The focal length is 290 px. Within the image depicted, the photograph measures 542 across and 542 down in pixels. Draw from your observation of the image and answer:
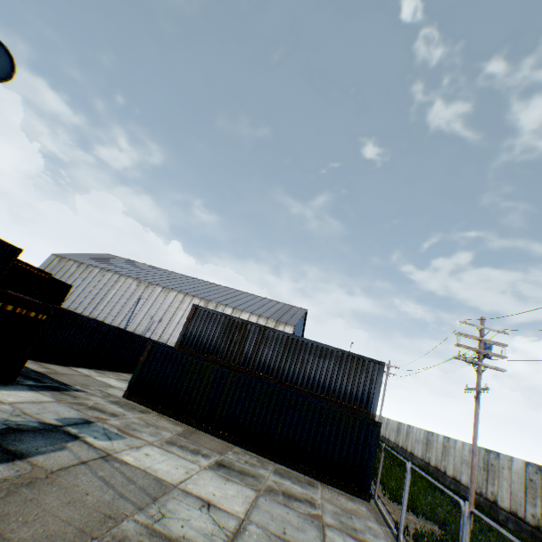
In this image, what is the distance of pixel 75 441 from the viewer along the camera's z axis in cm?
779

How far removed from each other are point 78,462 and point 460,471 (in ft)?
86.9

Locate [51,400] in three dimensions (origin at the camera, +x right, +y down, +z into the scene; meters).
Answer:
(-7.95, 4.76, 10.38)

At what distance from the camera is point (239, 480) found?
357 inches

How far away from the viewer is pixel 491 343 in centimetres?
1493

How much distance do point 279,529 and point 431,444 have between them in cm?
2792

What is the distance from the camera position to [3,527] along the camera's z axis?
13.9 ft

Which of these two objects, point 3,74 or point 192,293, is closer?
point 3,74

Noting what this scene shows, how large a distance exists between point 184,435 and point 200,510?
5.78m

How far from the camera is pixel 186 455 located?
957 cm

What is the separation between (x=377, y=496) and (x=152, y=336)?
124 ft

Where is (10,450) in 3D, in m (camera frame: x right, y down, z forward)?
(-5.71, 3.97, 6.28)

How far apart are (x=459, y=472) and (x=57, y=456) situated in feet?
88.5

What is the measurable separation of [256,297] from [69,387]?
43124mm

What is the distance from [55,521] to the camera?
467 cm

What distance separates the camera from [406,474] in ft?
29.6

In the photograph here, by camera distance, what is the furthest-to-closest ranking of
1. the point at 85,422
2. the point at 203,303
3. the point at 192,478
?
the point at 203,303 → the point at 85,422 → the point at 192,478

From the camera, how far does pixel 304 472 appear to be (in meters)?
12.2

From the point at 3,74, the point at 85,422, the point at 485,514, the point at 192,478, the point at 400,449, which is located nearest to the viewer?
the point at 3,74

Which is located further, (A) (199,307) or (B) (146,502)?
(A) (199,307)

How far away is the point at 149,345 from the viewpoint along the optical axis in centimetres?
1537

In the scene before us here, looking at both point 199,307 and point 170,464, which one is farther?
point 199,307

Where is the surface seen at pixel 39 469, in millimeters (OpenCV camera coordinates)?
(-4816, 4167, 5966)
